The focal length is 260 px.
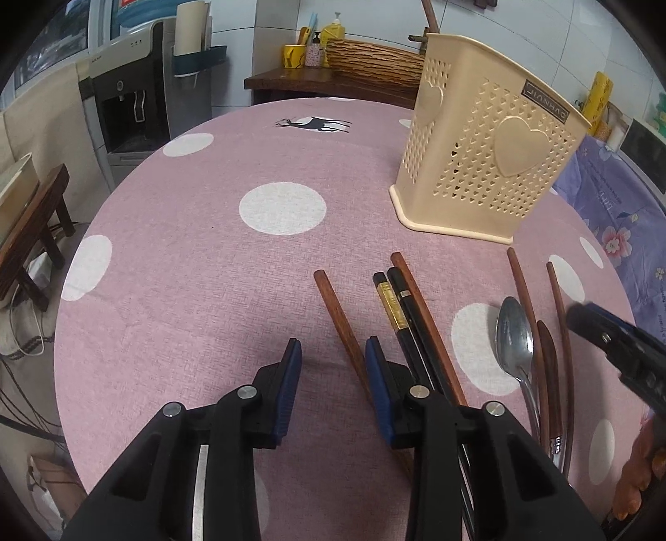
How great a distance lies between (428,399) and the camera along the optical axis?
0.237 ft

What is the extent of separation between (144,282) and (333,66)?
2.692 ft

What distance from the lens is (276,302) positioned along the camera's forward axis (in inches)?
5.69

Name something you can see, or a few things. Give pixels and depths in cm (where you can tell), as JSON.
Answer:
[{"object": "water dispenser", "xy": [124, 99]}, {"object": "cream perforated utensil holder", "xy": [485, 156], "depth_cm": 13.9}, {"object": "round table", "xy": [187, 258], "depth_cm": 15.4}, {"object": "woven basket", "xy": [370, 62], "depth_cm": 51.4}, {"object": "wooden stool", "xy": [33, 232]}, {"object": "dark wooden utensil", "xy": [547, 357], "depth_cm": 12.9}]

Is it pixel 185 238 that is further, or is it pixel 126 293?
pixel 185 238

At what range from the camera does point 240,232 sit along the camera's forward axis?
0.17 metres

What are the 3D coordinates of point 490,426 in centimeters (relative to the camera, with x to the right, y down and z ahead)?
(4.6, 4.3, 5.5)

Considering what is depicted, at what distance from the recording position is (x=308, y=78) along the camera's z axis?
581mm

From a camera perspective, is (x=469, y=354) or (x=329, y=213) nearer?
(x=469, y=354)

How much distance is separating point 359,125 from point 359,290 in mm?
295

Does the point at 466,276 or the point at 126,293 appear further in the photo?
the point at 466,276

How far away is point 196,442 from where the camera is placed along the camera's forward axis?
2.39 inches

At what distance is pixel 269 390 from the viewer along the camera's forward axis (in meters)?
0.08

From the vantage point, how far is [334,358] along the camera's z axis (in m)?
0.13

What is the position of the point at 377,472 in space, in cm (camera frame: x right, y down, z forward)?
(2.1, 9.3, 9.5)

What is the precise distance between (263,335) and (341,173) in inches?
6.93

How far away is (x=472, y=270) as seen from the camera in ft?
0.60

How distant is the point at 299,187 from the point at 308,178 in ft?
0.05
